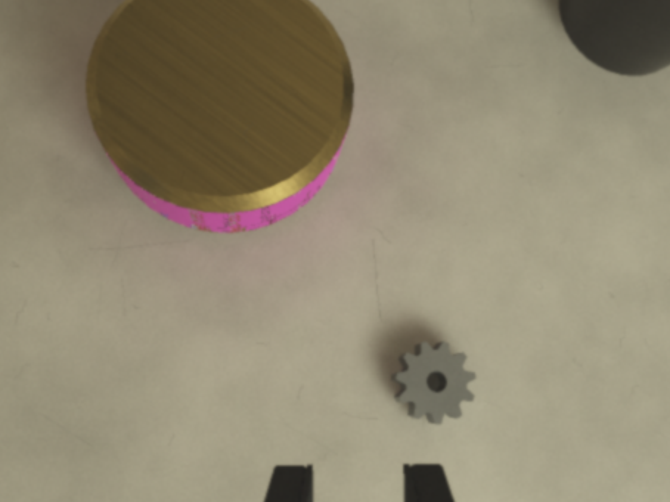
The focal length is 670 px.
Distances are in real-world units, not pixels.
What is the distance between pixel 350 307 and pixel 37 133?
4.96 inches

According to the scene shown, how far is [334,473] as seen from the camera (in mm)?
223

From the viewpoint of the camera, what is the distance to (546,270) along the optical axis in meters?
0.25

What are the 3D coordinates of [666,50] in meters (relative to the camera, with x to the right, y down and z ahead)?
(0.120, -0.072, 0.242)

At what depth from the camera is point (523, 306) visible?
24.4 cm

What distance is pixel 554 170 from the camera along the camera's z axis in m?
0.26

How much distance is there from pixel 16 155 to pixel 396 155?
5.31 inches

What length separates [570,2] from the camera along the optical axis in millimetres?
259

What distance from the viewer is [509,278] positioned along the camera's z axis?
0.804 feet

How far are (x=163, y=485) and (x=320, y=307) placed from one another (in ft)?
0.26

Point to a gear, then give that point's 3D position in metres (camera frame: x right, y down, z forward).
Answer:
[447, 386], at (0.038, 0.046, 0.225)

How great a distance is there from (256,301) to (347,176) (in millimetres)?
57

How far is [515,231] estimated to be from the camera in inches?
9.82

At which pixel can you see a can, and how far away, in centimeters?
[220,98], 20.9 centimeters

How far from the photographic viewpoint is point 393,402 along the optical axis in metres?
0.23

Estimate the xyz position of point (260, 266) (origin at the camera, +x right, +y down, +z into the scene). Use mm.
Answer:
(-26, 5, 235)
